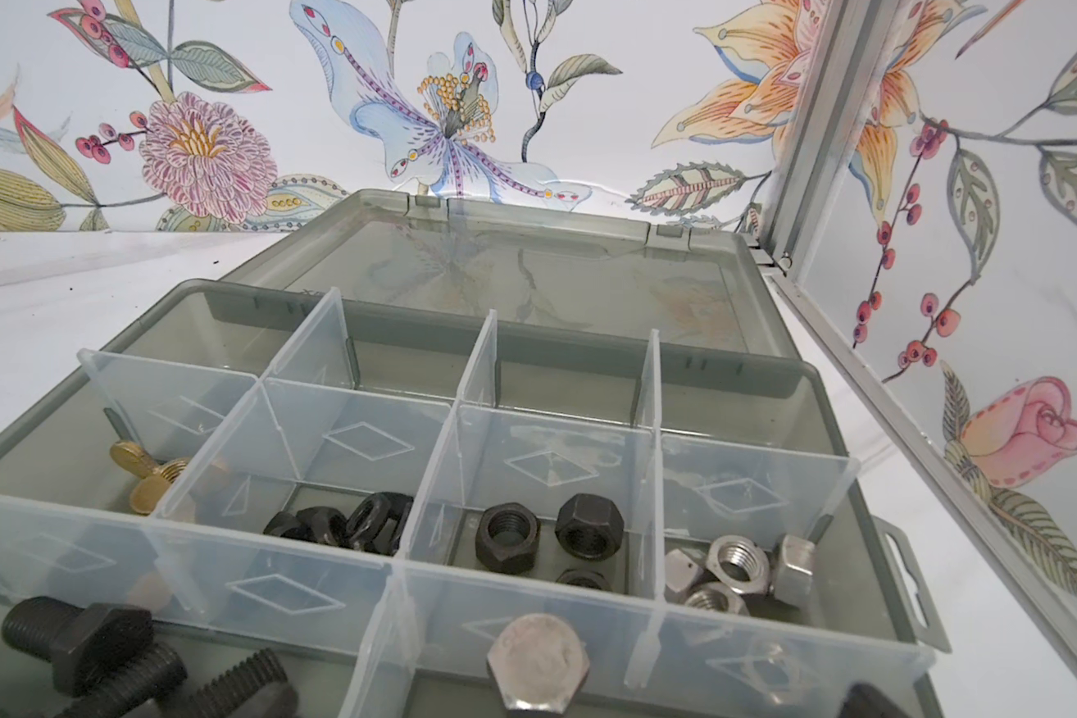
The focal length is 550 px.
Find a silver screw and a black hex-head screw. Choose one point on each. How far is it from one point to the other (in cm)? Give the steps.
Silver screw: pixel (537, 661), depth ≈ 14.3 cm
Black hex-head screw: pixel (88, 640), depth ≈ 16.5 cm
Offset in the image plane ≈ 13.5 cm
Depth offset = 16.5 - 14.3 = 2.2 cm
Total distance = √(offset in the image plane² + depth offset²) = √(13.5² + 2.2²) = 13.7 cm
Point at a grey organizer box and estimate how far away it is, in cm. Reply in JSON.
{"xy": [318, 401], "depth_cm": 20.4}
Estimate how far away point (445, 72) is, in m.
0.403
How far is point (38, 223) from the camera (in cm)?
41.6
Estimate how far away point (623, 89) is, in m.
0.421
